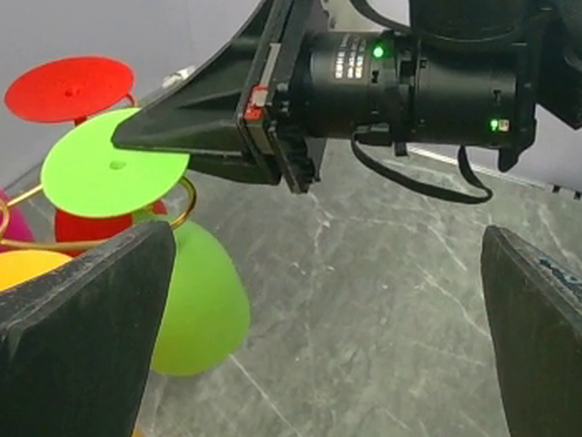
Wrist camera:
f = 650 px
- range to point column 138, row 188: 0.325 meters
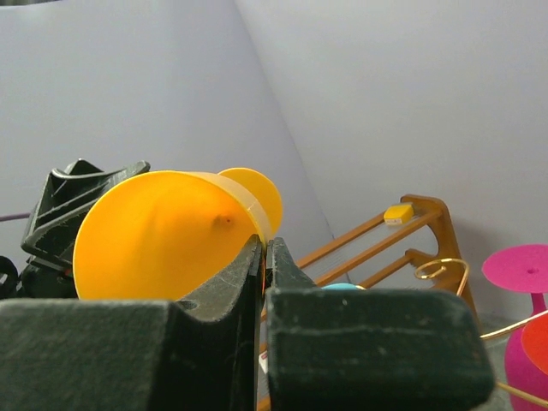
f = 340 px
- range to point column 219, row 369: 0.052 meters
